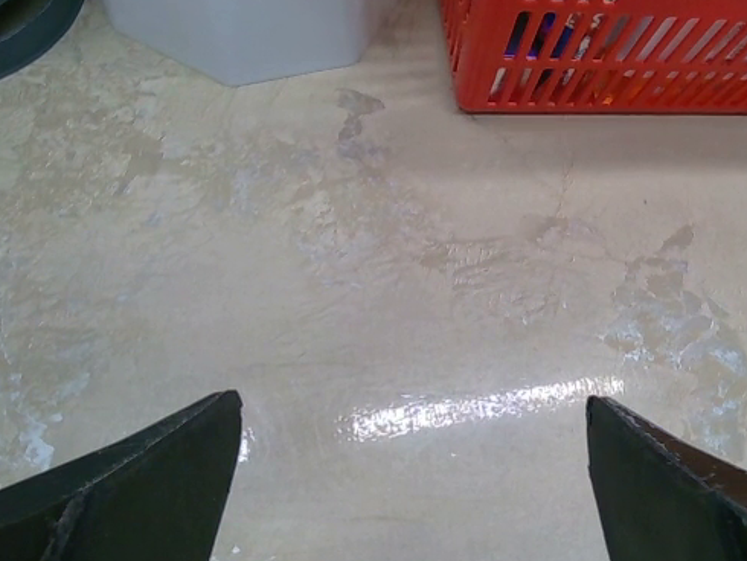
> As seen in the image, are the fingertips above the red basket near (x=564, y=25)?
no
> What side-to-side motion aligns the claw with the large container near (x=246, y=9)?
105 millimeters left
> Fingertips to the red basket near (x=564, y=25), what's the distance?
around 267 millimeters
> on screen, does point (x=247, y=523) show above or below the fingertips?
below
